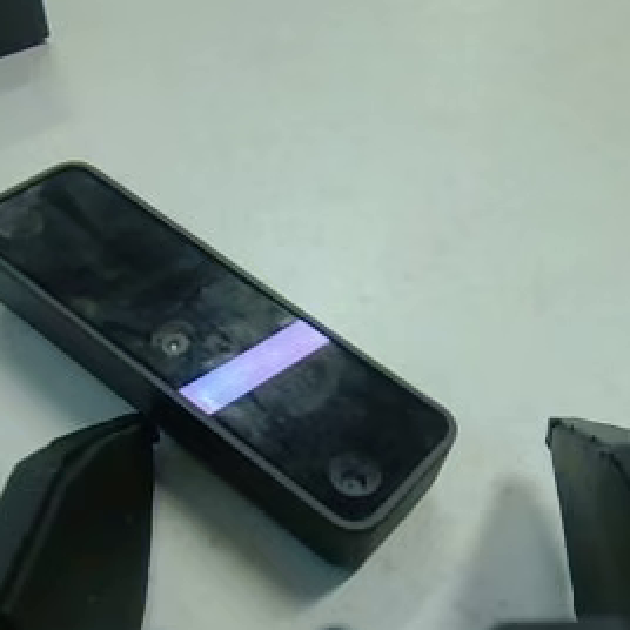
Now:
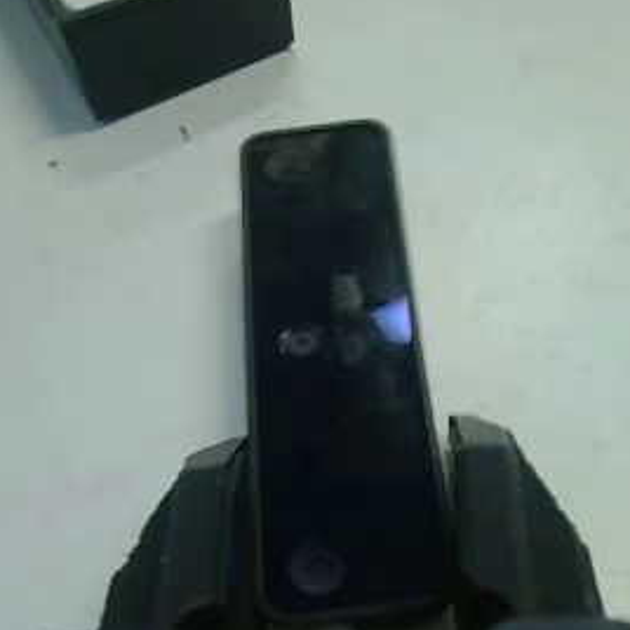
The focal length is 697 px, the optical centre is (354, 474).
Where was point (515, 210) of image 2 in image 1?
[271, 148]
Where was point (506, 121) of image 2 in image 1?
[251, 87]
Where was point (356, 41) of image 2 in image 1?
[108, 34]
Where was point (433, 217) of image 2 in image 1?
[201, 156]
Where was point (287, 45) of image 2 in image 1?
[44, 39]
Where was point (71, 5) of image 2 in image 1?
out of view
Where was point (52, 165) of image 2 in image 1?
out of view
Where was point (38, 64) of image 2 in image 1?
out of view
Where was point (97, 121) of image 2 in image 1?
out of view
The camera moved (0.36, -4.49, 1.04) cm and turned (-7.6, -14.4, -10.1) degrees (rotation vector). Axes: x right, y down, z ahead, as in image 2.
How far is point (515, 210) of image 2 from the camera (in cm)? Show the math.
Same point in image 1: (271, 148)
Lens distortion: small
Without the rotation = (271, 148) rotated by (7.6, 14.4, 10.1) degrees = (520, 28)
Shift in y = 28 - 210 = -182 px
Pixels from centre = 28 - 474 = -446 px
Depth = (focal length * move down - pixels from centre * move ahead) / shift = (697 * (-4.49) - (-446) * 1.04) / (-182) = (-3129.53 - (-463.84)) / (-182) = -2665.69 / (-182) = 14.6 cm
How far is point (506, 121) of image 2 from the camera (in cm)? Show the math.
Same point in image 1: (251, 87)
Lens distortion: small
Without the rotation = (251, 87) rotated by (7.6, 14.4, 10.1) degrees = (510, -45)
Shift in y = -45 - 121 = -166 px
Pixels from centre = -45 - 474 = -519 px
Depth = (focal length * move down - pixels from centre * move ahead) / shift = (697 * (-4.49) - (-519) * 1.04) / (-166) = (-3129.53 - (-539.76)) / (-166) = -2589.77 / (-166) = 15.6 cm
